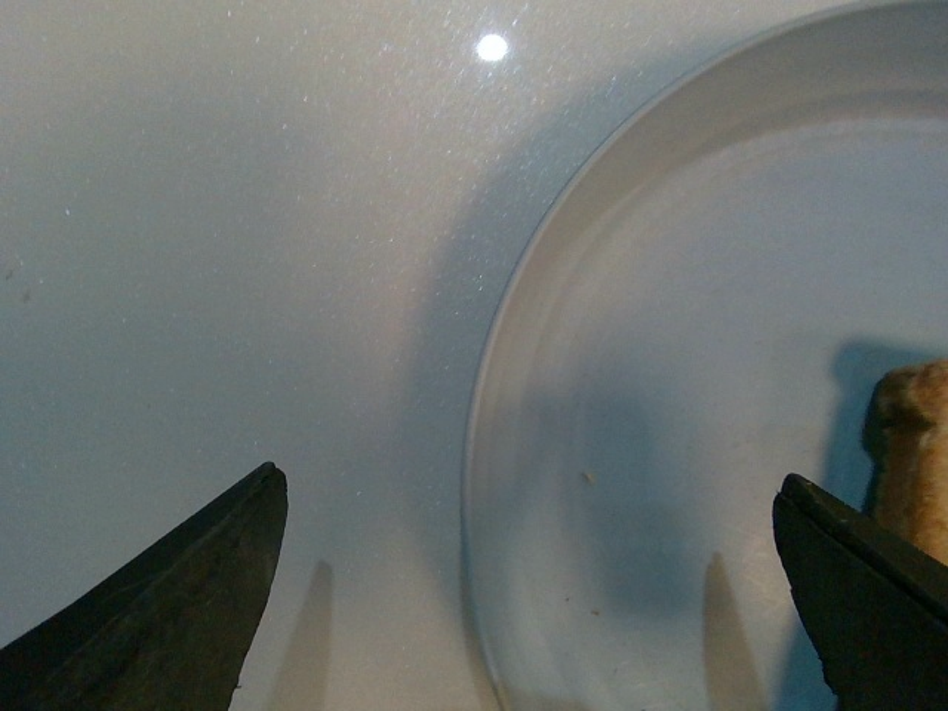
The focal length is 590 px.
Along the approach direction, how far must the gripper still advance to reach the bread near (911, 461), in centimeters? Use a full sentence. In the pointing direction, the distance still to close between the jaws and the bread near (911, 461) is 1.3 centimeters.
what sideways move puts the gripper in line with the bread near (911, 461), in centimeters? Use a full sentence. The horizontal offset in the image from the tool tip to the bread near (911, 461) is 7.7 centimeters right.
